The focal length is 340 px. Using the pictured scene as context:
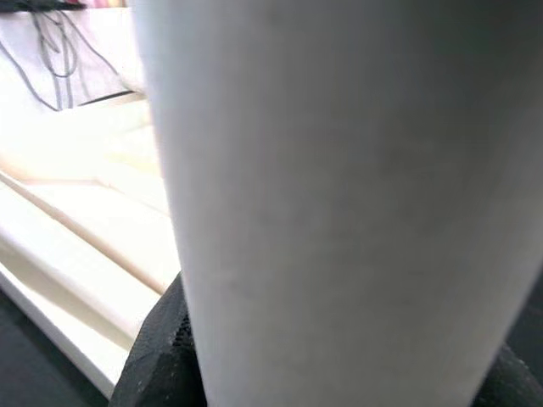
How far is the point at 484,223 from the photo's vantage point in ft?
0.148

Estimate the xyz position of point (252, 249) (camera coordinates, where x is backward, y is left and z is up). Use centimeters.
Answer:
(-4.8, 0.2, -0.7)

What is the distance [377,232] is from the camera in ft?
0.145

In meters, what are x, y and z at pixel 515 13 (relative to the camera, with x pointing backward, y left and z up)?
(-0.035, -0.025, 0.019)

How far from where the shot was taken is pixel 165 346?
60 mm

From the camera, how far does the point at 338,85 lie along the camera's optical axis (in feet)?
0.122

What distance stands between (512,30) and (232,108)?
30mm

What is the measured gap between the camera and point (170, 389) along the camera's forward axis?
5.6 cm

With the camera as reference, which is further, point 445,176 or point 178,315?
point 178,315

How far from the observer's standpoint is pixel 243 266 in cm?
4.9

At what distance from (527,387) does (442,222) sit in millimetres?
39

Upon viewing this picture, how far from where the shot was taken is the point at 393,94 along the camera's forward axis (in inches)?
1.46

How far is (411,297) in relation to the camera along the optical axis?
1.94 inches

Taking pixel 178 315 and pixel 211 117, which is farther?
pixel 178 315

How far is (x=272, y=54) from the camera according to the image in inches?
1.45

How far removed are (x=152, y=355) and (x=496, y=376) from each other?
0.061 metres

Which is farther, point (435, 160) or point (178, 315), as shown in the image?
point (178, 315)

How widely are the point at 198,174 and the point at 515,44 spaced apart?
0.039 m

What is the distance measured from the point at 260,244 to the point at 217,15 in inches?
1.11

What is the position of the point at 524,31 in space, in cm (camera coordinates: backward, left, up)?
(-3.5, -2.6, 1.7)
